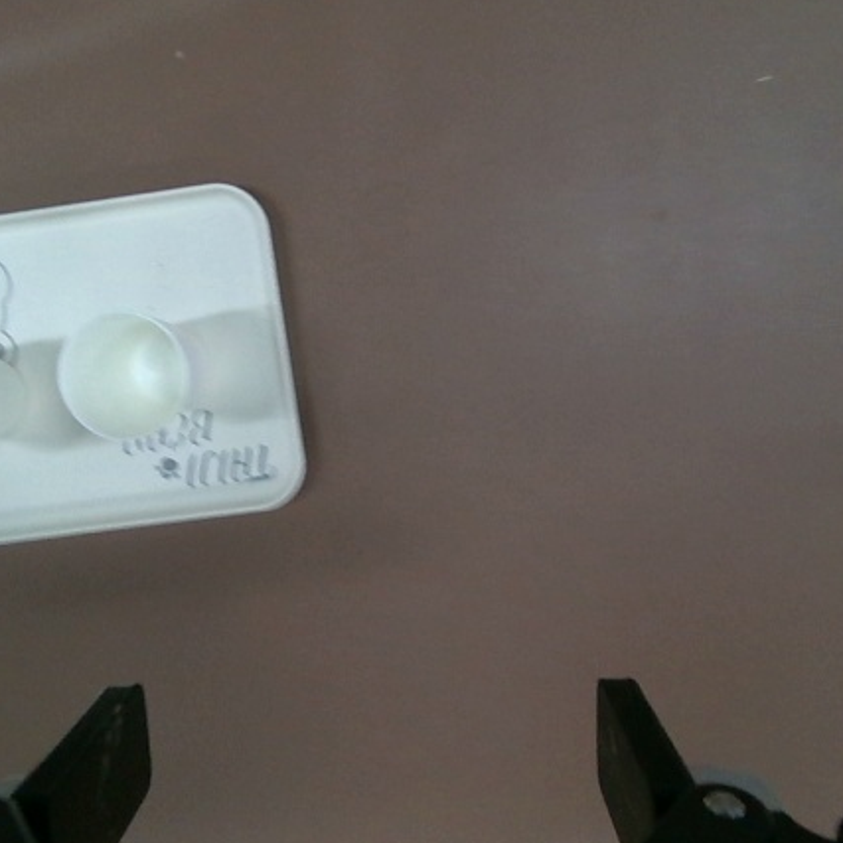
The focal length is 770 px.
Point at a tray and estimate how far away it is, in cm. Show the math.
Position in the image: (8, 285)
Edge pixels: (40, 211), (85, 531)
Apparent size = sqrt((85 - 40)^2 + (531 - 211)^2) = 323 px
Physical size ≈ 22.5 cm
Depth = focal length * physical size / apparent size = 770 * 22.5 / 323 = 53.6 cm
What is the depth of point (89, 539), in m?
0.546
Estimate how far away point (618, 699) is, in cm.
13.7
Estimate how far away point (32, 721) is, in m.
0.564
